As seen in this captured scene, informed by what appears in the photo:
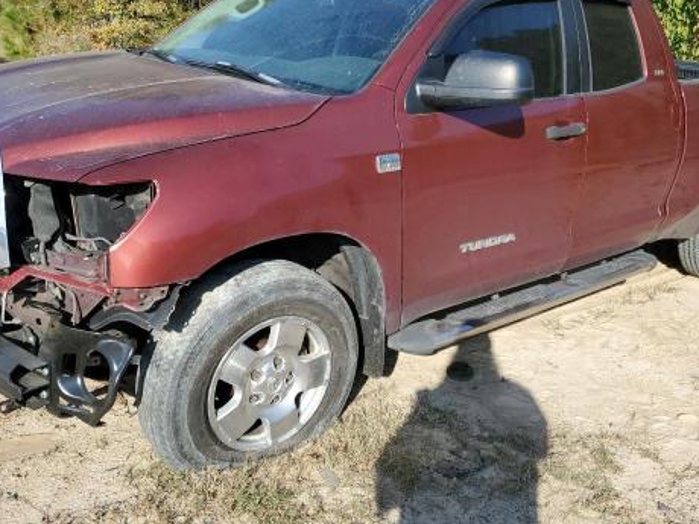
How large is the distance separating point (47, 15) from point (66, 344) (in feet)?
28.8

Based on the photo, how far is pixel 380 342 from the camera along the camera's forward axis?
144 inches

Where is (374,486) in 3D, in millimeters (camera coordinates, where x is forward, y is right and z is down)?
(3387, 103, 909)

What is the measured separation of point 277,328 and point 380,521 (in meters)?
0.84

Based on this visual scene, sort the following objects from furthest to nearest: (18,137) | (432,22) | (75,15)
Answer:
(75,15), (432,22), (18,137)

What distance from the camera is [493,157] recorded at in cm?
374

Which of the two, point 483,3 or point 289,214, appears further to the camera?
point 483,3

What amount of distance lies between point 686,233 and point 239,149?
358 centimetres

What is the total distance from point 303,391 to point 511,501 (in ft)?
3.14

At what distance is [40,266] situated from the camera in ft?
9.88

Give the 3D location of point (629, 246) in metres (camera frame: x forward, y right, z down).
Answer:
(4.90, 1.68, -0.09)

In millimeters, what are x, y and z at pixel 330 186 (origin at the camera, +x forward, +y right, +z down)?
(3197, -73, -294)

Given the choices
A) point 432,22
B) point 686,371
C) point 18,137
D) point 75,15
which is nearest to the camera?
point 18,137

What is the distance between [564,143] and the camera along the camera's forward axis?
4.07 m

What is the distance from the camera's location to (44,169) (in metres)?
2.75

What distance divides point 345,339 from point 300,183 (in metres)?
0.76

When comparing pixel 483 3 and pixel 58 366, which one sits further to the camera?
pixel 483 3

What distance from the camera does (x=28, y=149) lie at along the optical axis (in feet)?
9.26

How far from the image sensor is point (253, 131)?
306 centimetres

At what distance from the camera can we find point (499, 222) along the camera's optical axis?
3.89 metres

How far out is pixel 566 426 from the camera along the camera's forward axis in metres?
3.96

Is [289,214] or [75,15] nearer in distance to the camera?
[289,214]

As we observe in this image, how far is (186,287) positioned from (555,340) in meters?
2.53
